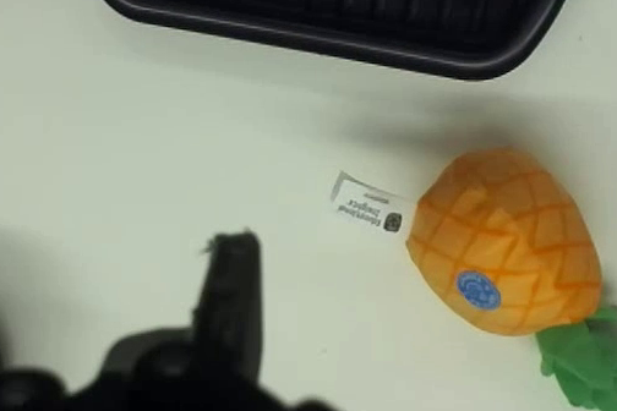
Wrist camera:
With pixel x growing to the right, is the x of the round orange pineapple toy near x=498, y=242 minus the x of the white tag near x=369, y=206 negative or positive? positive
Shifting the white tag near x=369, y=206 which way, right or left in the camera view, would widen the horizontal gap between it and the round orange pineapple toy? left
